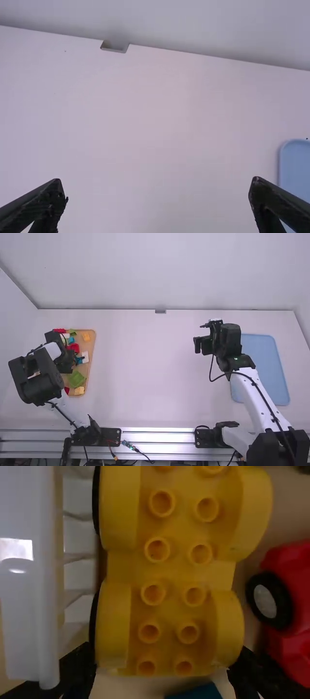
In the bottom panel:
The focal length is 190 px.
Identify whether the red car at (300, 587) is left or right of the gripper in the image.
right
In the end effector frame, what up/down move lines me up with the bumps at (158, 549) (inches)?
up 2.1 inches
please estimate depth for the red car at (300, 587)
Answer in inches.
roughly 3.0 inches
